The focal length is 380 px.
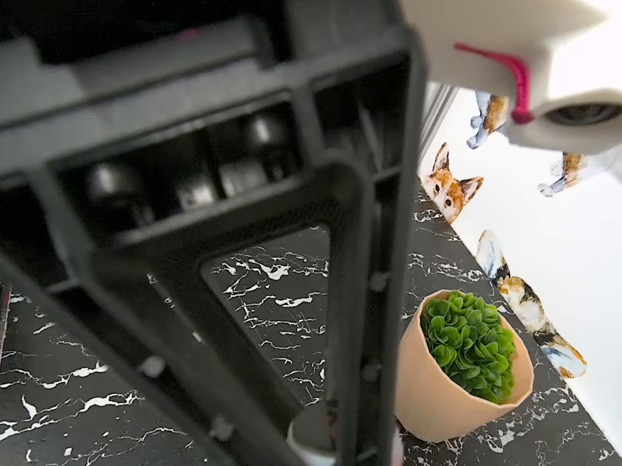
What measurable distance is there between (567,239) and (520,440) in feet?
1.021

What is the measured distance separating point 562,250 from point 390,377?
25.81 inches

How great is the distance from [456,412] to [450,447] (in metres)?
0.101

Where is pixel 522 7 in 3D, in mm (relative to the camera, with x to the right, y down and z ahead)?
(42, -41, 74)

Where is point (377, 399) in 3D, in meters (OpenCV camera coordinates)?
(0.012, 0.028, 0.064)

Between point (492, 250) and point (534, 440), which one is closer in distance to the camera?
point (534, 440)

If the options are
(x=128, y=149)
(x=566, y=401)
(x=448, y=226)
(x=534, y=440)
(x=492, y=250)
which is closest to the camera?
(x=128, y=149)

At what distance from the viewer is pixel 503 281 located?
0.682 metres

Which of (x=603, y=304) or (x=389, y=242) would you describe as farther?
(x=603, y=304)

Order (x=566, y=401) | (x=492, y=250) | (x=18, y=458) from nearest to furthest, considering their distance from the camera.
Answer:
(x=18, y=458)
(x=566, y=401)
(x=492, y=250)

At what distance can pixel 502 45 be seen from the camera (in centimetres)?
8.5

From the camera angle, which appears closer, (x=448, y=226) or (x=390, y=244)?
(x=390, y=244)

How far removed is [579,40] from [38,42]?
3.59 inches

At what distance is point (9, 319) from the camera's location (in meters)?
0.394

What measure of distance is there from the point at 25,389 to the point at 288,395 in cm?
36.1

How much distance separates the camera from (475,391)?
0.363 m

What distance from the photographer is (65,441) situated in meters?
0.329

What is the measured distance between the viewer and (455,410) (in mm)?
343

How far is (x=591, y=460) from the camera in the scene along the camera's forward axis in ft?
1.469

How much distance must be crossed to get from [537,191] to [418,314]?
15.64 inches

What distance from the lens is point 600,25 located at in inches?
2.89

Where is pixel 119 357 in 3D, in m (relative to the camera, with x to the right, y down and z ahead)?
(-0.027, 0.017, 0.055)

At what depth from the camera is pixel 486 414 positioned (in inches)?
13.16
